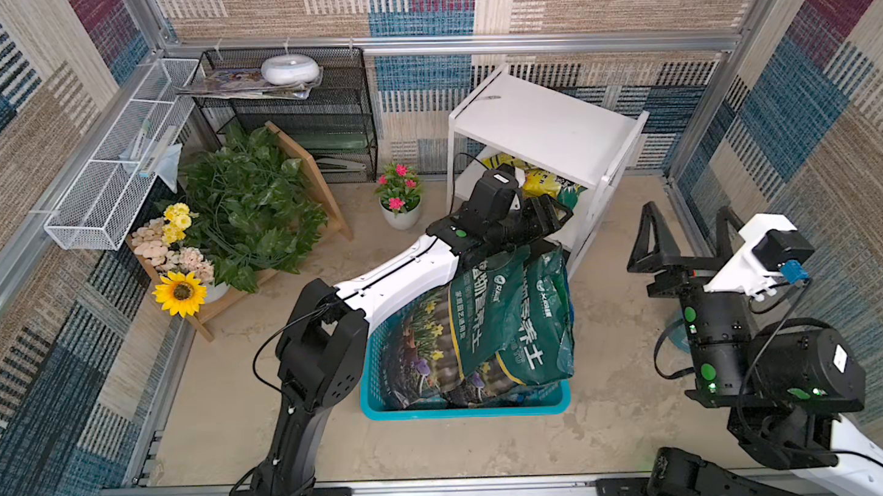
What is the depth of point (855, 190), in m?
0.727
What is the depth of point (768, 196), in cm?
92.2
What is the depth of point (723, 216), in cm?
53.1
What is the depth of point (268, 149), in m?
0.900
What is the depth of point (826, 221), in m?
0.786
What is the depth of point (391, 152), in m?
1.205
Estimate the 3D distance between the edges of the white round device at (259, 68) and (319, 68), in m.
0.115
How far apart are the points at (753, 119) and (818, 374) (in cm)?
76.1
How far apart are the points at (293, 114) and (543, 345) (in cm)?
79.5
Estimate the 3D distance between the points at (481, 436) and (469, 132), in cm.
54.6
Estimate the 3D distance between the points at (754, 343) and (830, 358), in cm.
5.5
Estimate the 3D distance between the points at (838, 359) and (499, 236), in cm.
43.6
